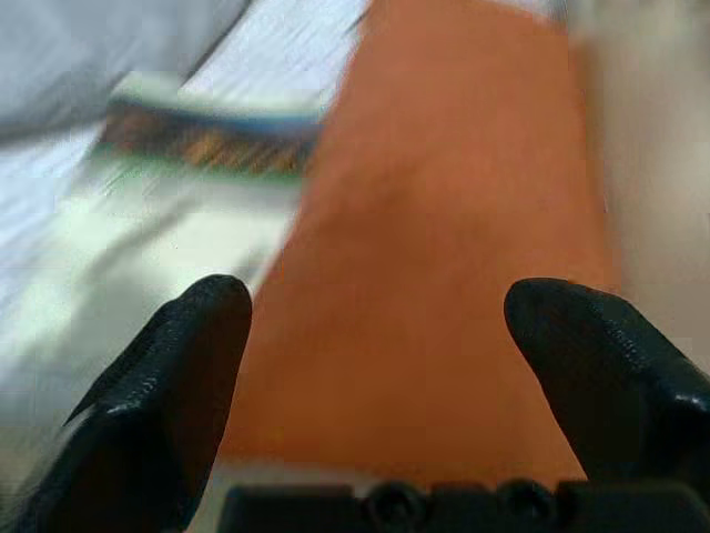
What depth would a depth sensor at the camera report for the surface at 643,411?
1: 62 mm
2: 38 mm
1

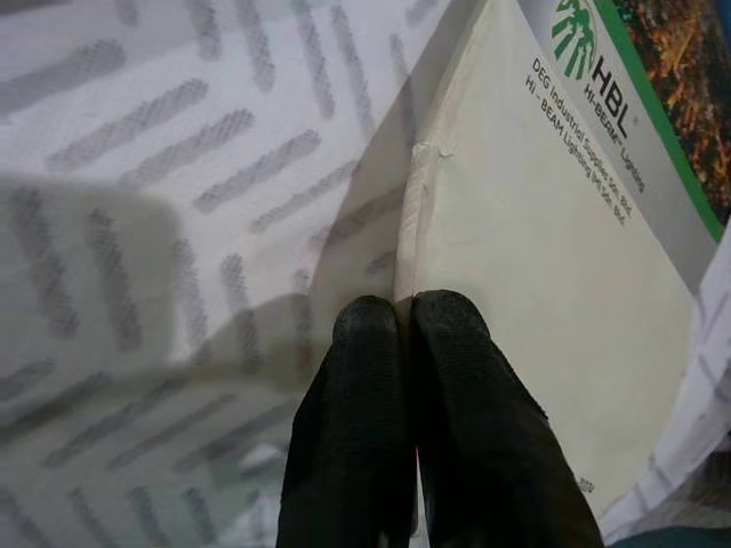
What depth would a depth sensor at the camera report for the surface at 157,219?
1: 92 mm
2: 155 mm
1

